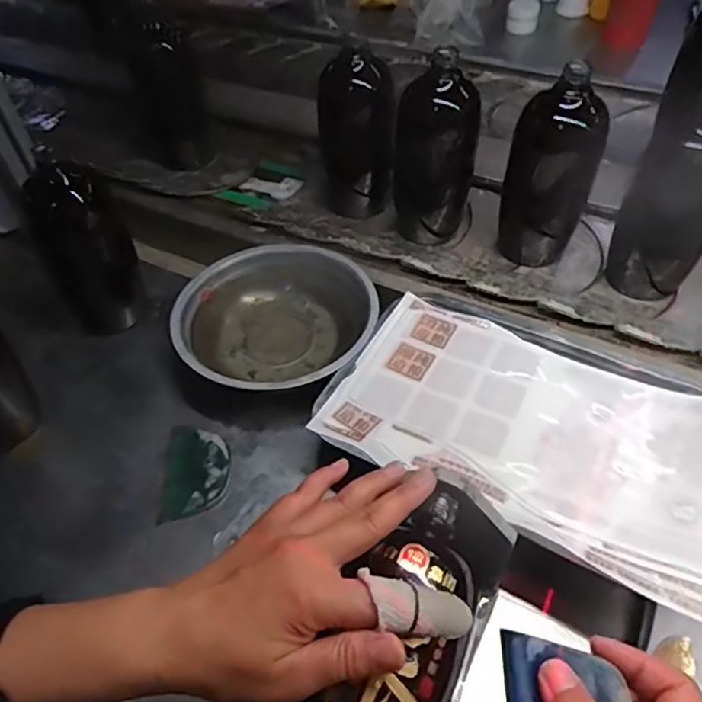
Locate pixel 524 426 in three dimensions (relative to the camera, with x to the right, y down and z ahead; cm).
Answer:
(14.3, 6.2, 48.9)

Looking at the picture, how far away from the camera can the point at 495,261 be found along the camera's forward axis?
26.50 inches

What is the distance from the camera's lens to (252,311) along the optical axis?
64.0 centimetres

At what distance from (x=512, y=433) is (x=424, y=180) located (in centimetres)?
30.7

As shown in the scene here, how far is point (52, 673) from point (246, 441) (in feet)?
0.904

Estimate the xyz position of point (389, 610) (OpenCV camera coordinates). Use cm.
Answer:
(1.9, 12.8, 29.2)

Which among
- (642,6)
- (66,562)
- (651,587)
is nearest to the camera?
(651,587)

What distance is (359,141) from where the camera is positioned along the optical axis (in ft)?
2.244

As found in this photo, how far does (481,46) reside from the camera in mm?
1116

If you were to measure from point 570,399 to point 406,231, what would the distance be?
0.969 feet

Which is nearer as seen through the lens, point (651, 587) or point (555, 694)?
point (555, 694)

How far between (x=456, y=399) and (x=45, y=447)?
1.301 ft

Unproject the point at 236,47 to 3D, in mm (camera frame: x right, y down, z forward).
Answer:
(-233, -619, 1192)

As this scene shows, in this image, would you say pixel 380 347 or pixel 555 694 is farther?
pixel 380 347

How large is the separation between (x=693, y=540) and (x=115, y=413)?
51.8 cm

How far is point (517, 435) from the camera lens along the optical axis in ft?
1.587

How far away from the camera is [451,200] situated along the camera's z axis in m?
0.660

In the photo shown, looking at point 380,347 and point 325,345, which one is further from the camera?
point 325,345

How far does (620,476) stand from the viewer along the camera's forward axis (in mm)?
452

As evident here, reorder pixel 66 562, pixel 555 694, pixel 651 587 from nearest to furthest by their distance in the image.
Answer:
1. pixel 555 694
2. pixel 651 587
3. pixel 66 562

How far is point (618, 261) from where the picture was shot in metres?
0.627

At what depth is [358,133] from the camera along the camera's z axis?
676 mm

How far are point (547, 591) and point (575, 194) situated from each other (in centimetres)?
38.7
